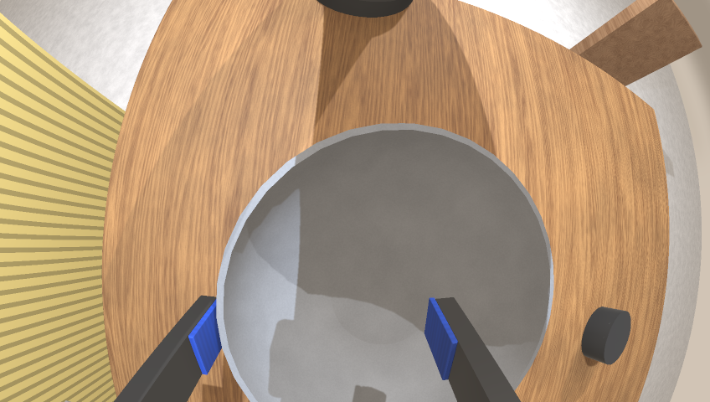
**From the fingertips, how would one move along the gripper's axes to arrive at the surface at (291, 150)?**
left: 0.8 inches, up: 2.7 inches, forward: 2.4 inches

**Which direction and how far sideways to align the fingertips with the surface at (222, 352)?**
left: 2.6 inches

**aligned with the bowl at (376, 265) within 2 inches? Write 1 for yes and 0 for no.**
1

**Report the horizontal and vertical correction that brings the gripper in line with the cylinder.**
right: 8.7 inches, down: 2.6 inches

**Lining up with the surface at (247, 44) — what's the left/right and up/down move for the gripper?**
left: 2.2 inches, up: 5.6 inches

